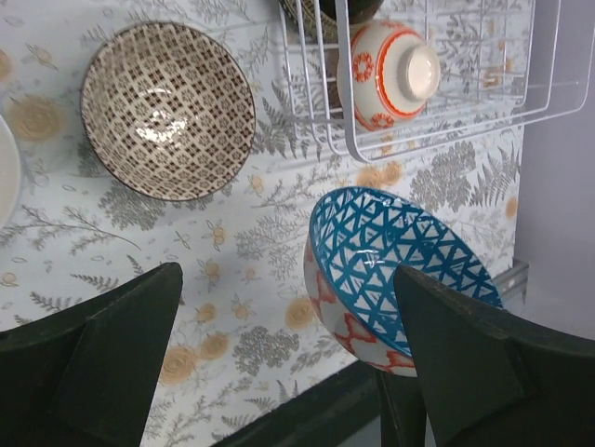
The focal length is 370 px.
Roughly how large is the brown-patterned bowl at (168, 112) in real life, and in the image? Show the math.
Actual size ≈ 11.4 cm
Edges: (168, 22), (168, 199)
Size in pixels = 199 − 22 = 177 px
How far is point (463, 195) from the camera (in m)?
0.56
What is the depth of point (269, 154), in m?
0.36
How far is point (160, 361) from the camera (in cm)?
12.6
